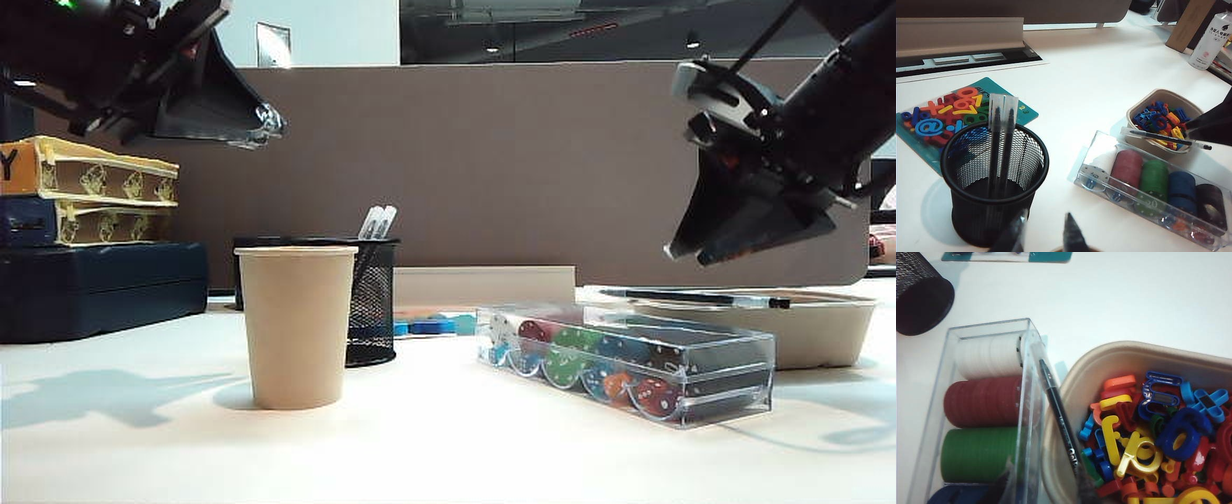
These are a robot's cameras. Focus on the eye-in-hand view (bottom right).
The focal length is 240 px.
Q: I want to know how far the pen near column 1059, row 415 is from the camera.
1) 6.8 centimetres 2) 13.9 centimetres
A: 2
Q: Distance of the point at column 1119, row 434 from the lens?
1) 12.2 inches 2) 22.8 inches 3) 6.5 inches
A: 3
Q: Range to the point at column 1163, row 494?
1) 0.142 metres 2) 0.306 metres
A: 1
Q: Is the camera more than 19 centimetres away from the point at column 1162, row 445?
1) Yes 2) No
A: 2
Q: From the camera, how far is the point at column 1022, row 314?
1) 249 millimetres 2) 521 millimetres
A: 1
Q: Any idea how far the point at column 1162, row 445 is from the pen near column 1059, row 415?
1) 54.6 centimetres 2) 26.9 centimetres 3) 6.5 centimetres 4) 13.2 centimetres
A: 3
